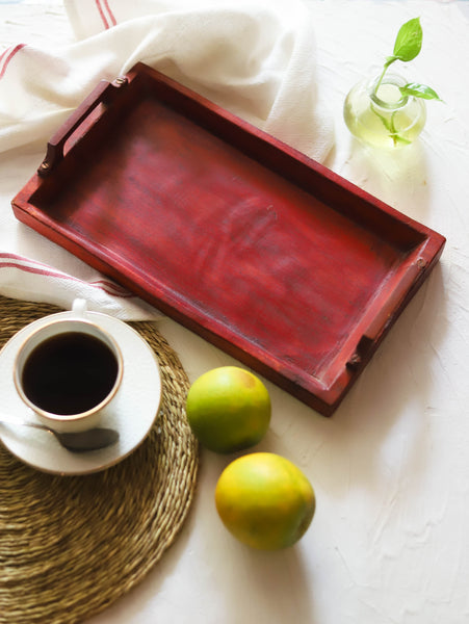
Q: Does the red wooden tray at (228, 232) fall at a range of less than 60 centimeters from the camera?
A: No
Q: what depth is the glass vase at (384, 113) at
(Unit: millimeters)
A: 1034 millimeters
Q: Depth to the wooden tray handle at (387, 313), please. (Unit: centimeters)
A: 95.1 centimeters
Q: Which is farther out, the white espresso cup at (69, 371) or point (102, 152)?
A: Point (102, 152)
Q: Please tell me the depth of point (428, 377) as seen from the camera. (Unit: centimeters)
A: 98.6 centimeters
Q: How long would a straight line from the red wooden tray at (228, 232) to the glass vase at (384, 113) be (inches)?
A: 7.0 inches
